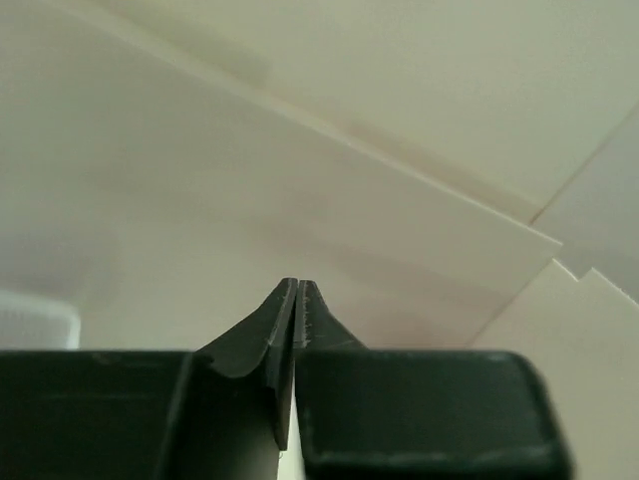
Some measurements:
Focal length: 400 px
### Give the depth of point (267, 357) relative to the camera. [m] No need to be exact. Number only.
0.08

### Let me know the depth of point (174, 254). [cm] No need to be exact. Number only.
63

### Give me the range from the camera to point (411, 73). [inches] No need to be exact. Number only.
25

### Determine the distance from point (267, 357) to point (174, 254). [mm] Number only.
595

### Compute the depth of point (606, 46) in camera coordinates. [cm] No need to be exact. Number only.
68

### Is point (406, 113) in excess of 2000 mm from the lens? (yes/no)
No.

